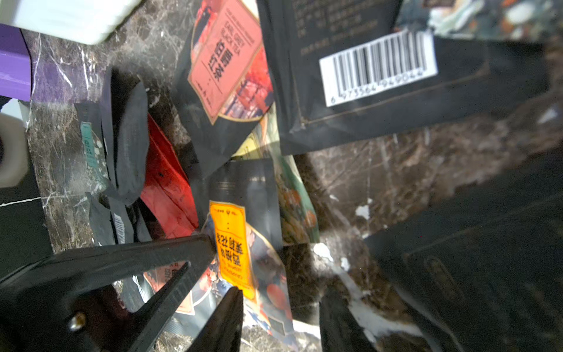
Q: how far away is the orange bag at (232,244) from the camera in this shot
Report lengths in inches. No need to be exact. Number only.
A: 4
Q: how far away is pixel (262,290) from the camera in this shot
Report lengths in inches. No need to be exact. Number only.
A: 4
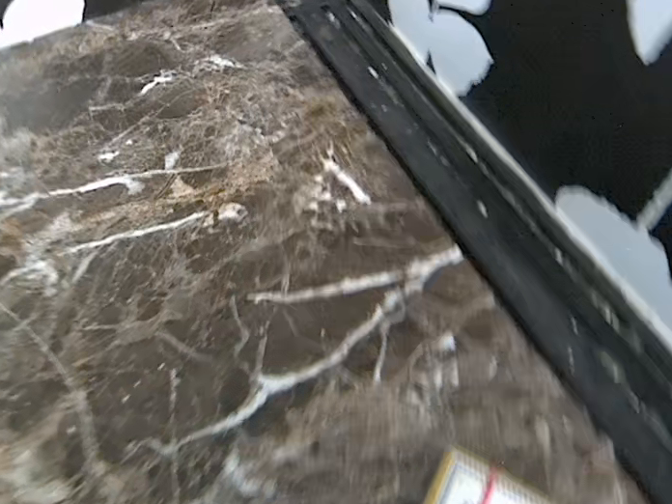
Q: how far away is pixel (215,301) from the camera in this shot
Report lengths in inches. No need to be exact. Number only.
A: 13
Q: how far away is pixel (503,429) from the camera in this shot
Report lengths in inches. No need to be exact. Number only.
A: 12
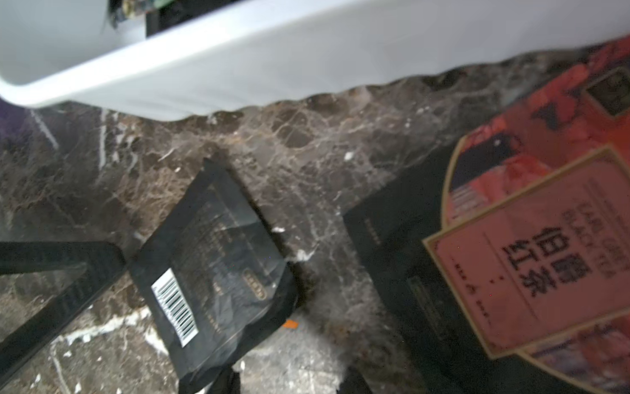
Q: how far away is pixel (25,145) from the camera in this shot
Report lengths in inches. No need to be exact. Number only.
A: 8
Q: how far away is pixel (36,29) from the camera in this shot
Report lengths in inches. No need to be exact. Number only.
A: 4
